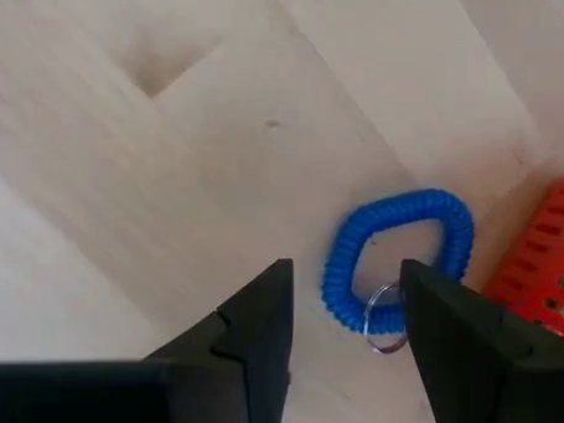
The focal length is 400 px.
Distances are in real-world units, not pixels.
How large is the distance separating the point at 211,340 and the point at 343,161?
0.083m

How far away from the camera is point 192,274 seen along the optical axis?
133mm

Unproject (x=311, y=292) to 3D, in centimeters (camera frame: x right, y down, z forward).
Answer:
(1.0, 2.8, 13.9)

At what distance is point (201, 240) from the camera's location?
0.432 feet

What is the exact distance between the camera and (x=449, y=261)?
136mm

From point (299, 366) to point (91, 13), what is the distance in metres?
0.129

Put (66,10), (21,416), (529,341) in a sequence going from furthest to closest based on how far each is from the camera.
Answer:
(66,10) → (529,341) → (21,416)

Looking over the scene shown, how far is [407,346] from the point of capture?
145 mm

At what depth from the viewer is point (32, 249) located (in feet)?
0.417

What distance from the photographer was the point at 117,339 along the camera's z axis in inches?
5.30

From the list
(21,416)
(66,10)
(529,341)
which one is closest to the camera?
(21,416)

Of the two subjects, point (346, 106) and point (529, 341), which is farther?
point (346, 106)

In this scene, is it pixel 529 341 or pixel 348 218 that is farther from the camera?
pixel 348 218

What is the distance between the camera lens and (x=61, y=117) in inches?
4.77

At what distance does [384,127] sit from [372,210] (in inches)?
1.09

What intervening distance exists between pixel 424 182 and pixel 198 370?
11.4 cm

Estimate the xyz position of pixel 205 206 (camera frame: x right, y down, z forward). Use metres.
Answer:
(-0.024, -0.002, 0.130)

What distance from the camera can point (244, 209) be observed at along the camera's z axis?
0.131m

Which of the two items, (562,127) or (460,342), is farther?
(562,127)

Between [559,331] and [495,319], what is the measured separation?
0.047 m

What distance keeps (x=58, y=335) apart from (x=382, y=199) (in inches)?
4.42

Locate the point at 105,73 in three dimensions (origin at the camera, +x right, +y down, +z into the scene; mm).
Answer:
(-51, -40, 120)

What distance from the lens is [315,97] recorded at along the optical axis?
127 mm
